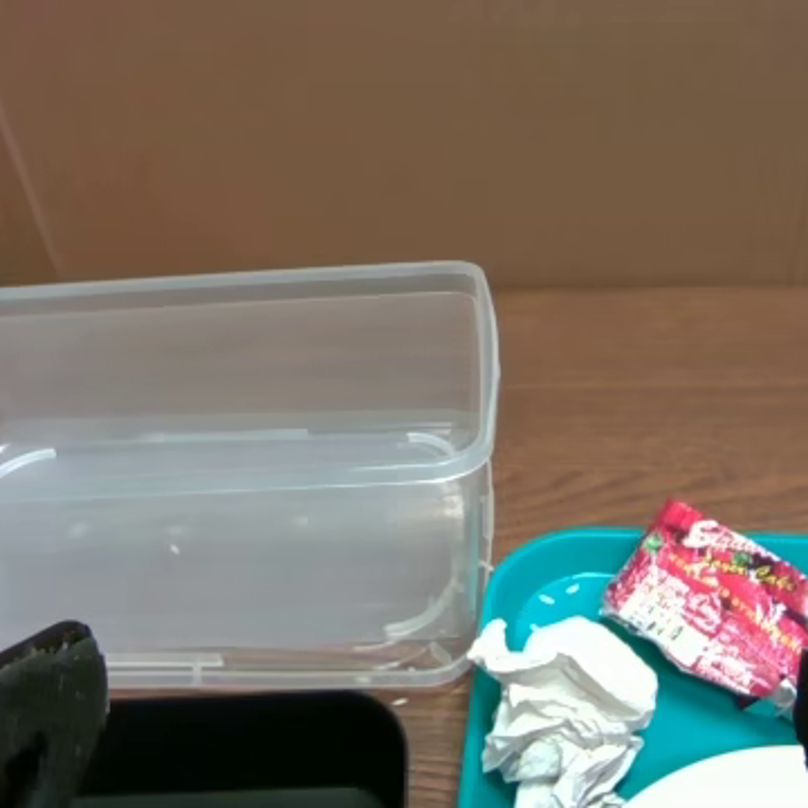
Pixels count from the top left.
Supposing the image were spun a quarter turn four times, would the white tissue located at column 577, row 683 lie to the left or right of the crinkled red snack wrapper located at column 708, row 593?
left
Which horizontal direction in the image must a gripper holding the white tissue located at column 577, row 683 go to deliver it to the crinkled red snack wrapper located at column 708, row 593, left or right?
right
